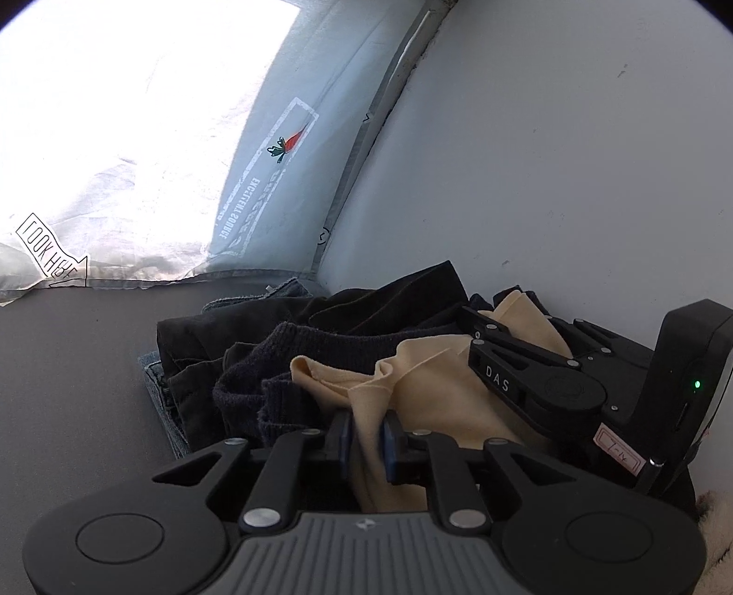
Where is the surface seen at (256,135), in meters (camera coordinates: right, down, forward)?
(-0.121, -0.184, 0.348)

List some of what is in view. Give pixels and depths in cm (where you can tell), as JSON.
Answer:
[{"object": "pale printed curtain", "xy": [253, 192], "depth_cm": 39.0}, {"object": "white wall", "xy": [552, 159], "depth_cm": 27.2}, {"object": "grey worktop", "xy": [62, 369]}, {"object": "beige cloth", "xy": [426, 392], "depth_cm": 15.0}]

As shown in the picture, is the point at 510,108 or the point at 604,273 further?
the point at 510,108

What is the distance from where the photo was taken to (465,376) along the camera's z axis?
163 mm

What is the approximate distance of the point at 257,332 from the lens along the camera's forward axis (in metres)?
0.24

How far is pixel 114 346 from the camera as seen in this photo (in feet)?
0.95

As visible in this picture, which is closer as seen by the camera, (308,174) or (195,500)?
(195,500)

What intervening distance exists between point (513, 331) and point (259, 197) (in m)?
0.33

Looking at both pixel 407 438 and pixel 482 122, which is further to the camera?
pixel 482 122

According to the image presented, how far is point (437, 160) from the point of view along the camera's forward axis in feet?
1.22

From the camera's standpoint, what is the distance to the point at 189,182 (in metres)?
0.35

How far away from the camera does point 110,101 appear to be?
239mm

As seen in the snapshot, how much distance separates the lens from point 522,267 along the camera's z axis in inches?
11.88

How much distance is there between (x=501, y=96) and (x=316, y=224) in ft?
0.97

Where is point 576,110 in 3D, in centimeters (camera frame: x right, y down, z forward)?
(19.2, -18.0, 24.6)

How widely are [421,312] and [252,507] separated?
0.21m

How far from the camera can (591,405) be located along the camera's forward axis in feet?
0.44

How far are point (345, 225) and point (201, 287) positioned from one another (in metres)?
0.21
